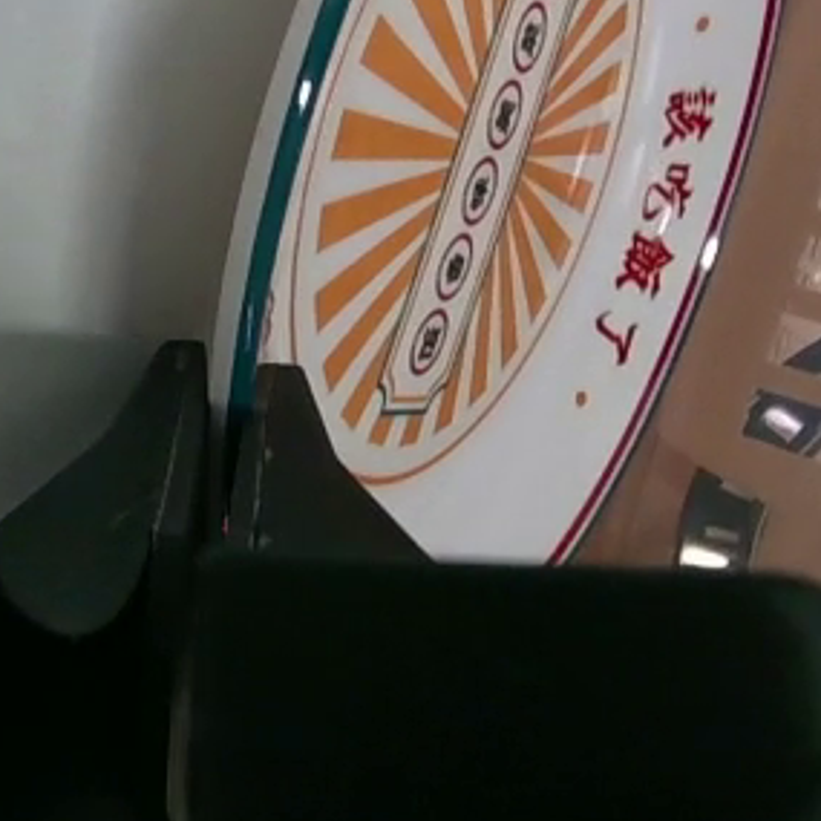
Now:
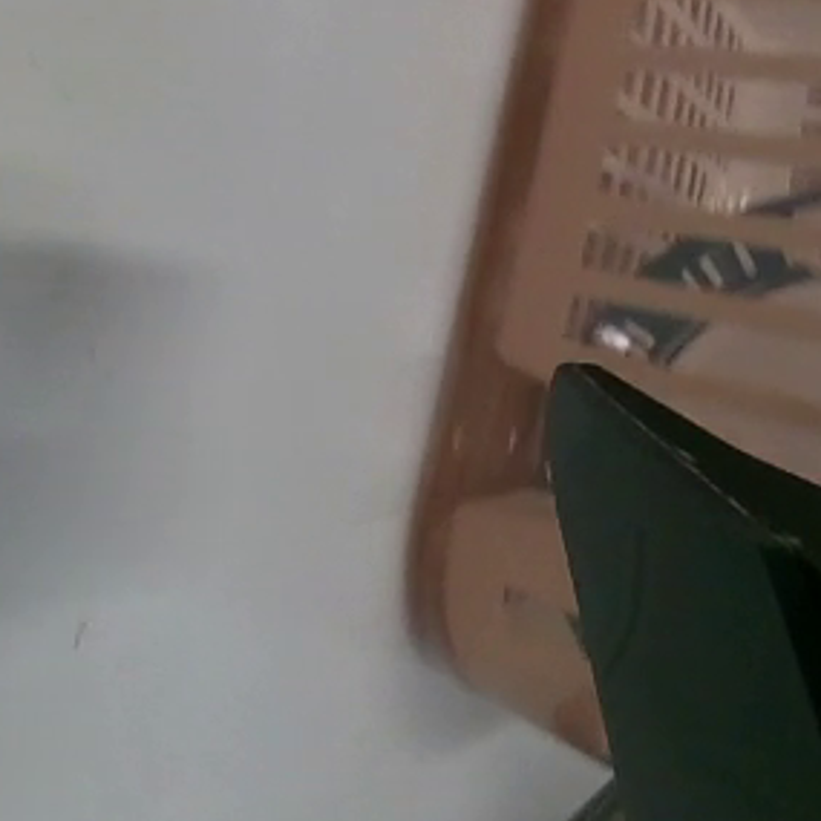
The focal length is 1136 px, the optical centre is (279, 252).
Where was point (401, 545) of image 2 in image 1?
hidden
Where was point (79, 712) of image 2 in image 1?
hidden
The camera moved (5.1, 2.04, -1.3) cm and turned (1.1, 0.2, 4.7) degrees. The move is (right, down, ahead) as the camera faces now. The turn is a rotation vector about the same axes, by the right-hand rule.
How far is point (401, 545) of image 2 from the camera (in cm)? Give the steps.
In image 1: hidden, so can't triangulate
Depth: about 34.2 cm
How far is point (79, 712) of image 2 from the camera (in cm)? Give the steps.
In image 1: hidden, so can't triangulate
Depth: about 22.9 cm
